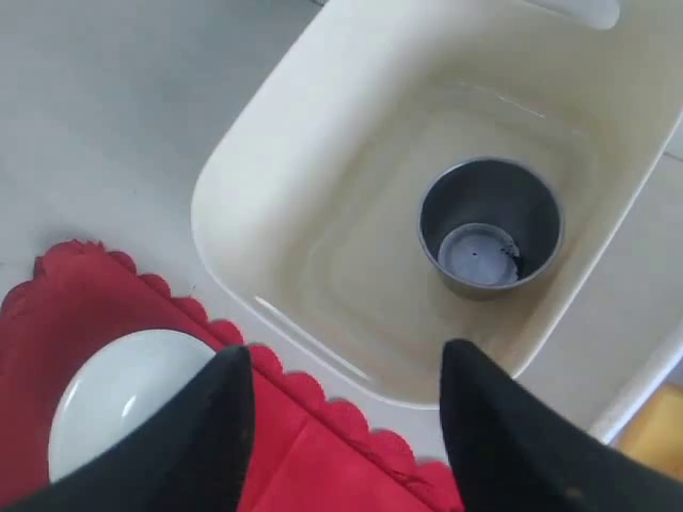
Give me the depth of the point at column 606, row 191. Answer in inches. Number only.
14.2
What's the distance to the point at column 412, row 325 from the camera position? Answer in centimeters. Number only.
35.9
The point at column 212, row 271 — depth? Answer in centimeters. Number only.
26.9
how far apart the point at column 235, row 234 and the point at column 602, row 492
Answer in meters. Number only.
0.257
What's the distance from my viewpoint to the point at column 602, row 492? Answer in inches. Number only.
2.5
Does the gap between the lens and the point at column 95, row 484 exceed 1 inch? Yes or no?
Yes.
